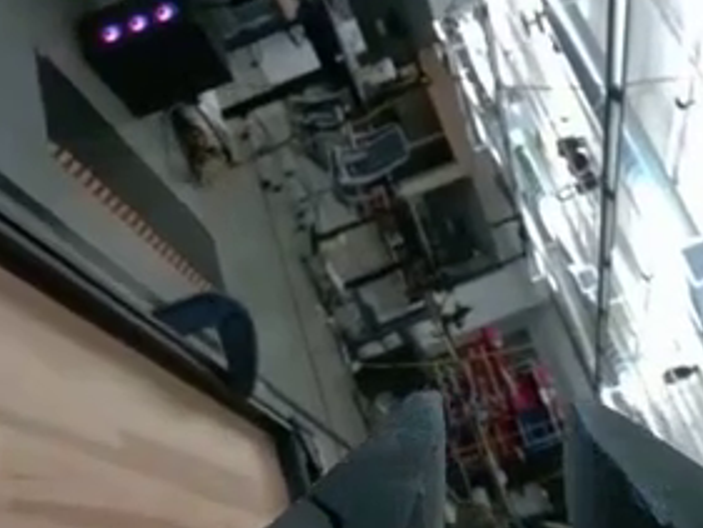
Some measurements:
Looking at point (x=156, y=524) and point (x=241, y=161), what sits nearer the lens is point (x=156, y=524).
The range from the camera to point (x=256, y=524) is 0.7 m.
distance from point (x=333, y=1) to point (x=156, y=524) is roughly 3.9 m
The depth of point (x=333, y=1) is 4.1 m.
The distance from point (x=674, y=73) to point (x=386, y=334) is 2.2 m.
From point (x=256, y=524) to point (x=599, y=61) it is 4.3 m.
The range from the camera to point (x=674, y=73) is 4.2 m.
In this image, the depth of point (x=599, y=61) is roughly 4.5 m.
